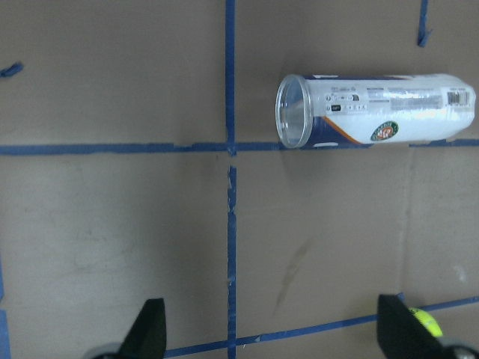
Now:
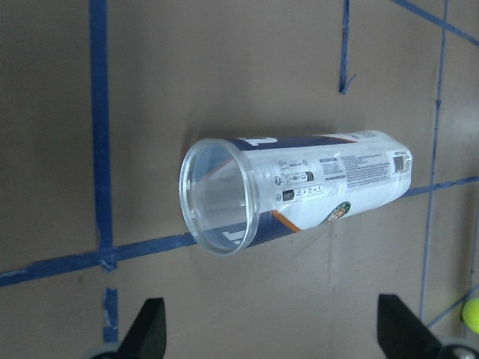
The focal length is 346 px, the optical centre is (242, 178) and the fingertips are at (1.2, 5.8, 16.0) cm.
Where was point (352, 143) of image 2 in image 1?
[406, 80]
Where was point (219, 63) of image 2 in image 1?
[307, 25]
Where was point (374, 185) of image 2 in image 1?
[422, 112]
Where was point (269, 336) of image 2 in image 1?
[342, 231]
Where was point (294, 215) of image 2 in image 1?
[342, 122]
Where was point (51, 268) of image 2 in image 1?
[202, 147]
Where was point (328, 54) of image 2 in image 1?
[405, 14]
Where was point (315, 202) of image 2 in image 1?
[361, 116]
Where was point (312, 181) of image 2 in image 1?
[357, 101]
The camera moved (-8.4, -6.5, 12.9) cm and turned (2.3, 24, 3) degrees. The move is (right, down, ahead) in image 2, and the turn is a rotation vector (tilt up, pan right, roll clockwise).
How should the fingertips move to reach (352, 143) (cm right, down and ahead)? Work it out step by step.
Same point in image 1: (406, 80)
Lens distortion: small
Corrected for the turn = (406, 80) rotated by (-2.3, -24, -3) degrees = (245, 99)
Parallax in x = 245 − 352 = -107 px
Pixels from centre = 245 − 242 = 3 px
Depth = (focal length × move right − pixels from centre × move ahead) ÷ parallax = (346 × (-8.4) − 3 × 12.9) ÷ (-107) = (-2906.4 − 38.7) ÷ (-107) = -2945.1 ÷ (-107) = 27.5 cm
Right of the camera = (x − centre x) × depth ÷ focal length = (352 − 242) × 27.5 ÷ 346 = 8.7 cm
Down from the camera = (y − centre y) × depth ÷ focal length = (143 − 178) × 27.5 ÷ 346 = -2.8 cm
From the fingertips = (right, down, depth) − fingertips = (8.7, -2.8, 27.5) − (1.2, 5.8, 16.0) = (7.5, -8.6, 11.5) cm
Is that point where the fingertips would close? no
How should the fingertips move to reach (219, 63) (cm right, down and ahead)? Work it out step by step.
Same point in image 1: (307, 25)
Lens distortion: small
Corrected for the turn = (307, 25) rotated by (-2.3, -24, -3) degrees = (152, 40)
Parallax in x = 152 − 219 = -67 px
Pixels from centre = 152 − 242 = -90 px
Depth = (focal length × move right − pixels from centre × move ahead) ÷ parallax = (346 × (-8.4) − (-90) × 12.9) ÷ (-67) = (-2906.4 − (-1161)) ÷ (-67) = -1745.4 ÷ (-67) = 26.1 cm
Right of the camera = (x − centre x) × depth ÷ focal length = (219 − 242) × 26.1 ÷ 346 = -1.7 cm
Down from the camera = (y − centre y) × depth ÷ focal length = (63 − 178) × 26.1 ÷ 346 = -8.7 cm
From the fingertips = (right, down, depth) − fingertips = (-1.7, -8.7, 26.1) − (1.2, 5.8, 16.0) = (-2.9, -14.5, 10.1) cm
Is that point where the fingertips would close? no
